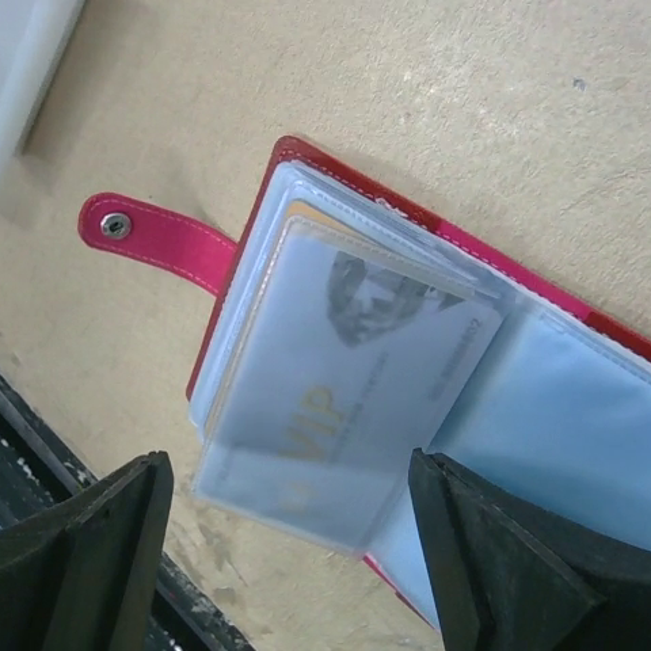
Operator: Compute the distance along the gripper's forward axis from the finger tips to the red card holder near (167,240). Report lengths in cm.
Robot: Around 8.8 centimetres forward.
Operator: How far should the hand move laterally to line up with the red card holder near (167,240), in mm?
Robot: My estimate is 42 millimetres to the left.
